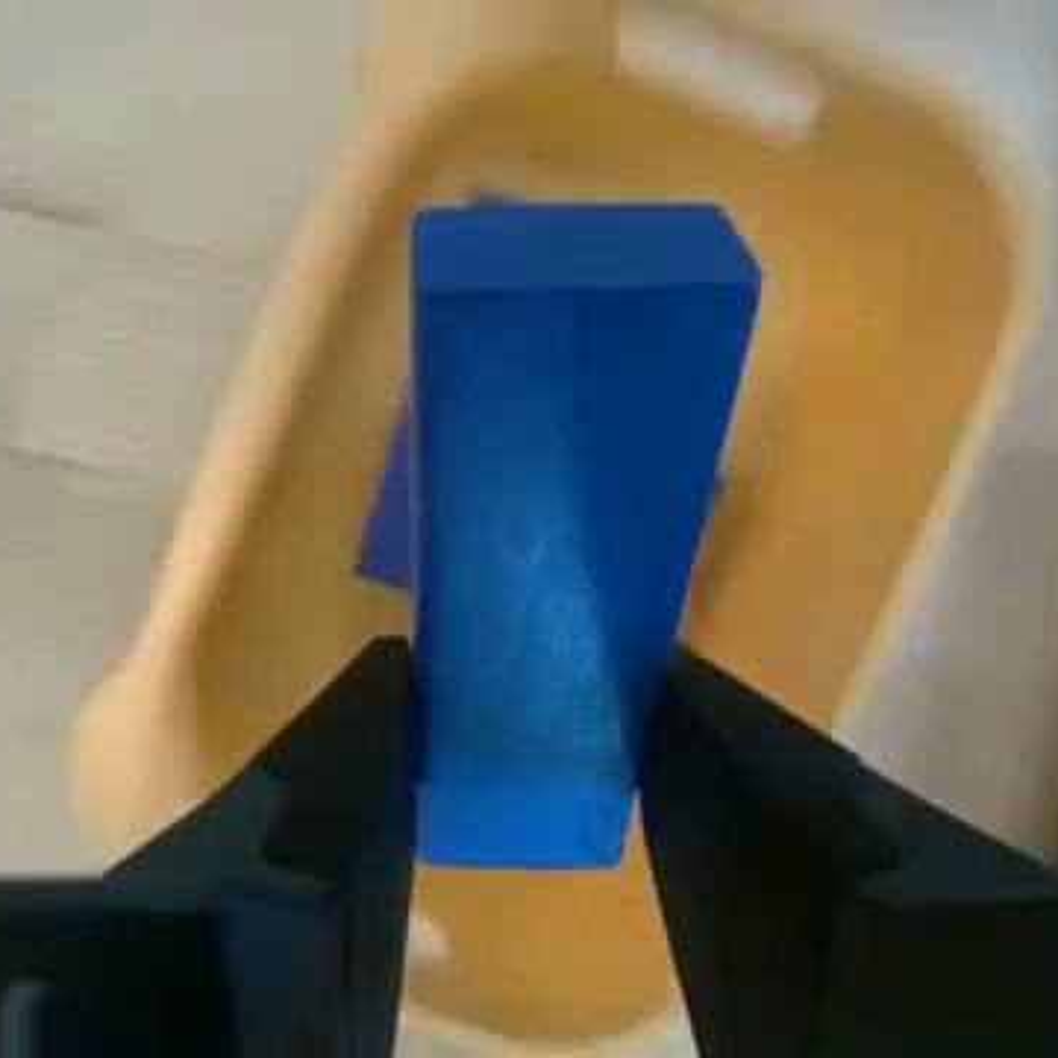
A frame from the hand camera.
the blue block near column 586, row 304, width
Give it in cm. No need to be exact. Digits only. 2
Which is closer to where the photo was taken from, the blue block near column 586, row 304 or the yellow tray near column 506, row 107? blue block
